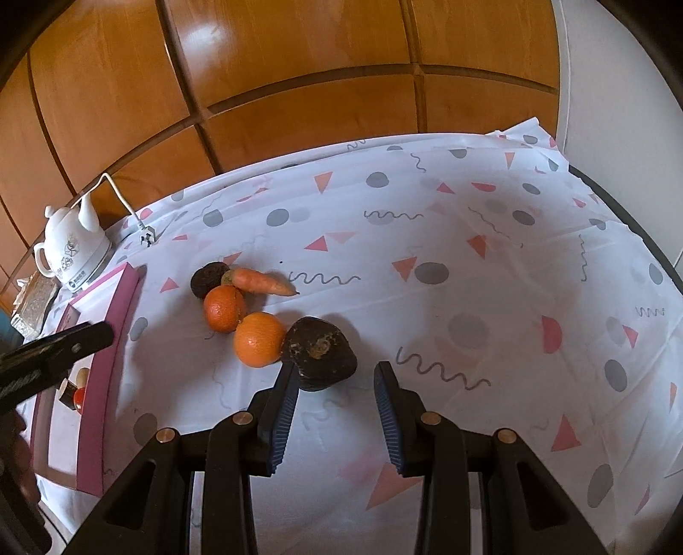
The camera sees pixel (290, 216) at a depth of 13 inches.
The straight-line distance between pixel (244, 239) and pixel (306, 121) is 10 inches.
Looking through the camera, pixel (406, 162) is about 13 inches away.
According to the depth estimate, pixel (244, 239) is 12 inches from the camera.
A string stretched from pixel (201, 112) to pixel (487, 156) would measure 19 inches.
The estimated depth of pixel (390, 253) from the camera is 10 inches.
